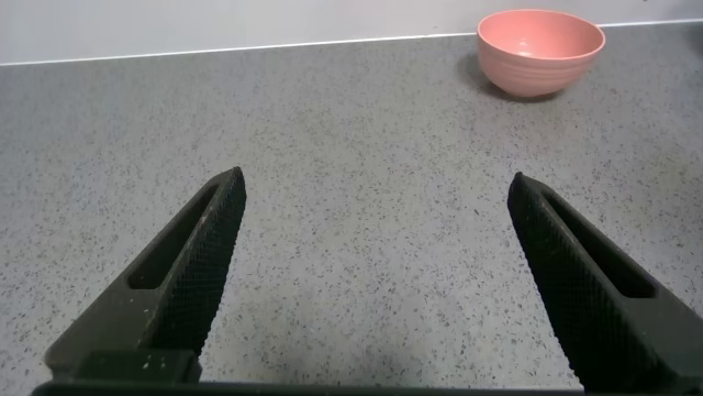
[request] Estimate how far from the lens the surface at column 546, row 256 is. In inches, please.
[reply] Approximately 3.9 in
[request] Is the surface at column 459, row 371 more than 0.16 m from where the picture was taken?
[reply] Yes
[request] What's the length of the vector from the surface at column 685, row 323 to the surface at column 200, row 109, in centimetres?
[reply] Approximately 48.8 cm
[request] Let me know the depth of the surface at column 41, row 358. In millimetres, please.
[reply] Approximately 243 mm
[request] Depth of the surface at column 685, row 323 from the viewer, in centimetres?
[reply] Approximately 6.7 cm
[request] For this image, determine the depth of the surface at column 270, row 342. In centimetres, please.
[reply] Approximately 24.6 cm
